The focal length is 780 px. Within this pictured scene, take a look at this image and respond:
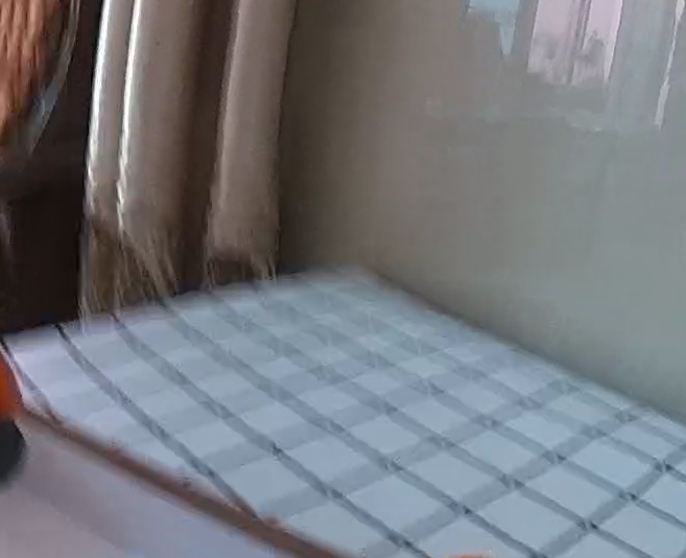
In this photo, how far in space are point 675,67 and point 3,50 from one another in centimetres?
77.2

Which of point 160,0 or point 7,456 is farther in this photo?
point 160,0

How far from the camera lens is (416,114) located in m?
0.63

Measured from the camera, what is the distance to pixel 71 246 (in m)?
0.81

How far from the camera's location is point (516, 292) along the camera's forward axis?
571mm

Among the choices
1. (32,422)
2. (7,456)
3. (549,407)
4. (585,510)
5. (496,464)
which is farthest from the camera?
(549,407)

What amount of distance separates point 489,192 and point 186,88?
0.929ft

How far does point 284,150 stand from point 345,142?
85 millimetres

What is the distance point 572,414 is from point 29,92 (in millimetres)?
678

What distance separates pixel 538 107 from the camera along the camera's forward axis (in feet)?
1.78

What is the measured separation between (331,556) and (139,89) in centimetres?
51.6

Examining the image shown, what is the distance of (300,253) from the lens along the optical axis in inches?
29.57

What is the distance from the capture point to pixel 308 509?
0.35 meters

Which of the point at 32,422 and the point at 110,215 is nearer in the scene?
the point at 32,422

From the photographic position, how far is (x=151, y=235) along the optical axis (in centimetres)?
69.0

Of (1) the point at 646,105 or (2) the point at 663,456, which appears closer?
(2) the point at 663,456

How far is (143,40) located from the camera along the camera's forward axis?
64.5 centimetres

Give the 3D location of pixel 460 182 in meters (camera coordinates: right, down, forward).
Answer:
(0.090, -0.076, 0.602)

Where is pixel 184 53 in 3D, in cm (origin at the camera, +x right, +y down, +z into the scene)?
(-14.2, -19.9, 65.6)

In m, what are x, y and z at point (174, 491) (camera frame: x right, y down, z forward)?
(-0.064, 0.076, 0.277)

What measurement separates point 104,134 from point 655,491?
0.56m

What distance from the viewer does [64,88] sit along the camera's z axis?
795 mm

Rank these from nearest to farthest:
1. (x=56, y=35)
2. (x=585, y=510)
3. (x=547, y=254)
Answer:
1. (x=585, y=510)
2. (x=547, y=254)
3. (x=56, y=35)
